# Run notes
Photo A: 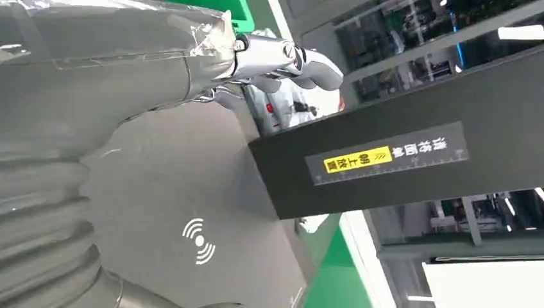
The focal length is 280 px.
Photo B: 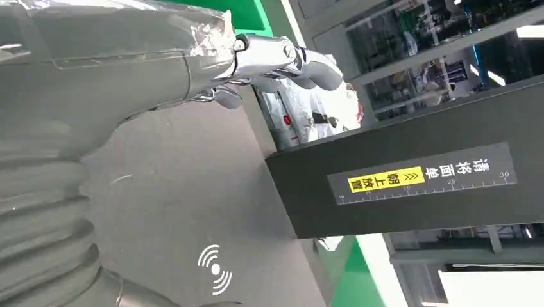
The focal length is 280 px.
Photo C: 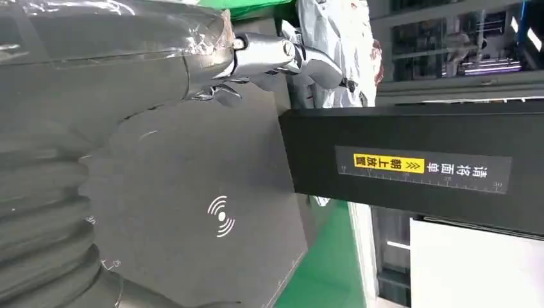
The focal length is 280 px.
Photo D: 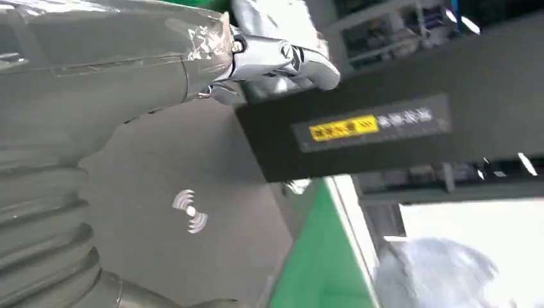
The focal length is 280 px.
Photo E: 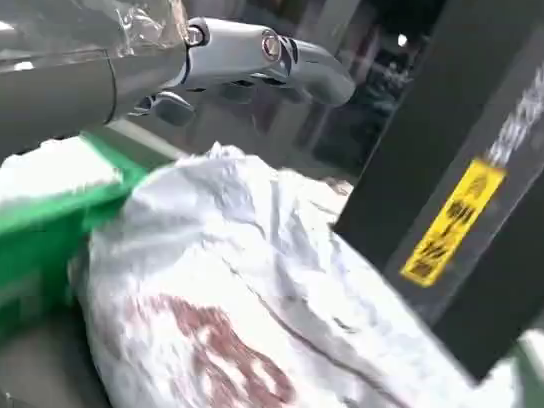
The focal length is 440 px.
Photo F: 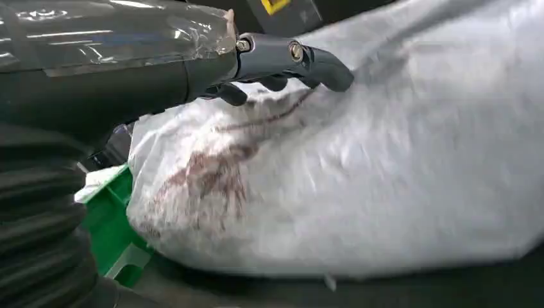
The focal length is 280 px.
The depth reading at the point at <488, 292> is 0.090 m.
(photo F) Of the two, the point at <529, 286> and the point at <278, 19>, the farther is the point at <278, 19>.
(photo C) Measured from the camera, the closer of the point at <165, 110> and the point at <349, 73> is the point at <165, 110>.
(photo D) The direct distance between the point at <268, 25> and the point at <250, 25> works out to 0.029 m.
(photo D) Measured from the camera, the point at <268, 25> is 0.439 m away.
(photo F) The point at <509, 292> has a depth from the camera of 0.087 m.
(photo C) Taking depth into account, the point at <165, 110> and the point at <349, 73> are 0.307 m apart.
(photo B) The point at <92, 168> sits 0.213 m from the camera.
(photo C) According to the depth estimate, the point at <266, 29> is 0.369 m from the camera.
